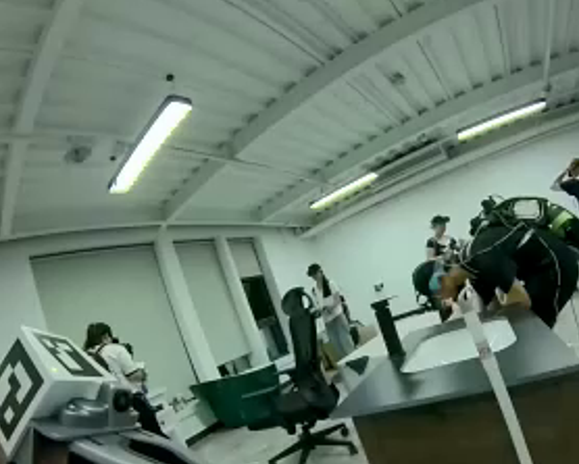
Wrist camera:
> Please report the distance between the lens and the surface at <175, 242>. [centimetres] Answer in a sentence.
Measured from the camera, the surface at <175, 242> is 436.6 cm away.
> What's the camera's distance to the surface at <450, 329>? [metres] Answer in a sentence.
The distance between the lens and the surface at <450, 329> is 0.986 m.
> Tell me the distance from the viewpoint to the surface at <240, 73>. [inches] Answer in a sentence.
In this image, the depth of the surface at <240, 73> is roughly 101.4 in.
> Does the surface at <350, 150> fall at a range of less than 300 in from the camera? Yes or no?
Yes
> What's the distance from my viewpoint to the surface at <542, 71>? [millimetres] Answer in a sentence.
The z-distance from the camera to the surface at <542, 71> is 2877 mm.
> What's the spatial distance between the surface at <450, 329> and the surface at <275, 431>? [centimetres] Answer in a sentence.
The distance of the surface at <450, 329> from the surface at <275, 431> is about 229.7 cm.
